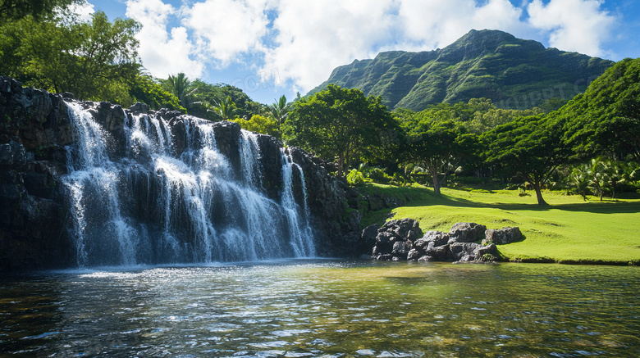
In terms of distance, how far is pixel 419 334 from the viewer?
6043 mm

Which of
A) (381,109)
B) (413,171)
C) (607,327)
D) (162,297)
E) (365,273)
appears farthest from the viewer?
(413,171)

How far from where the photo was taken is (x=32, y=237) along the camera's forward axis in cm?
1877

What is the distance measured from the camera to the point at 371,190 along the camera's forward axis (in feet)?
146

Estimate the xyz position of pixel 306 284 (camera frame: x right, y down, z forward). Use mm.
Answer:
(-511, 3996, 12617)

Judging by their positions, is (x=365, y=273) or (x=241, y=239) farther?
(x=241, y=239)

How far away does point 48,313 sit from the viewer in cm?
771

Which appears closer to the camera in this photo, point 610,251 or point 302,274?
point 302,274

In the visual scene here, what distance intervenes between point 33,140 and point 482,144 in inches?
1992

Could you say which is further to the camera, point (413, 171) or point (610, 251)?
point (413, 171)

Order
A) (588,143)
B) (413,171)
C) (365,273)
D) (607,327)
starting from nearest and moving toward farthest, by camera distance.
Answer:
1. (607,327)
2. (365,273)
3. (588,143)
4. (413,171)

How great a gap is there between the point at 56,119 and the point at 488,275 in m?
27.7

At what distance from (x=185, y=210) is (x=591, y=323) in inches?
928

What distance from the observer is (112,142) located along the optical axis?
26.0m

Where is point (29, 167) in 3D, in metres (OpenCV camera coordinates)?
(-16.89, -0.67, 19.41)

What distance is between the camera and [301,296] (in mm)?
10188

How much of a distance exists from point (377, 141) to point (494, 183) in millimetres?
39259

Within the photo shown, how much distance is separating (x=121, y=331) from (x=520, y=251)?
75.5 feet

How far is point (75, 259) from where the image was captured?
1942cm

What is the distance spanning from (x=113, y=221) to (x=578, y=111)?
49.0 m

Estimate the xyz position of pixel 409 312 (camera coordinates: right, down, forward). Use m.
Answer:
(2.10, 3.13, 7.82)

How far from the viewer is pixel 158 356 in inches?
200

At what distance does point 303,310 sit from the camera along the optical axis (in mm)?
8148
